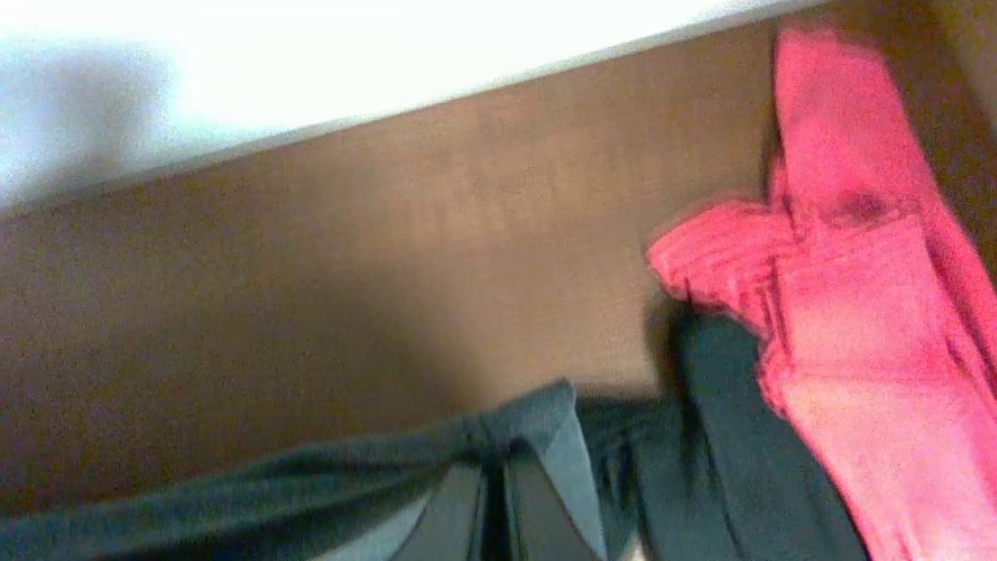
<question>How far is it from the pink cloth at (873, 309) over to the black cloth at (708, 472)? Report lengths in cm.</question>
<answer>About 17.9 cm.</answer>
